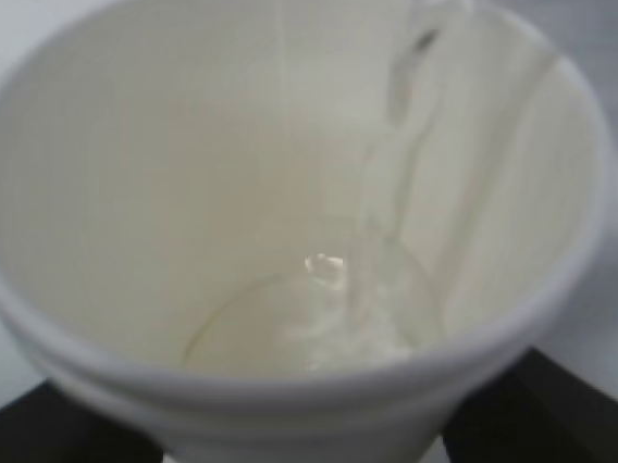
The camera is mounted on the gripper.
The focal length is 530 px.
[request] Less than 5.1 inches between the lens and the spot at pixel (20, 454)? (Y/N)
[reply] Y
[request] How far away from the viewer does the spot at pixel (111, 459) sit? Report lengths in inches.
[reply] 3.1 inches, roughly.
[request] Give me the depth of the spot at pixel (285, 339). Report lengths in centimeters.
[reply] It's roughly 15.2 centimeters from the lens.
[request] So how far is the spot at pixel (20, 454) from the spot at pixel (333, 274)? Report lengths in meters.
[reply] Roughly 0.105 meters in a straight line.
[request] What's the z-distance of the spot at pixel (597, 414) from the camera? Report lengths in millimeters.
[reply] 71 millimeters.
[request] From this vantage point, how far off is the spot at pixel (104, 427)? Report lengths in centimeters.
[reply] It's about 7.5 centimeters away.
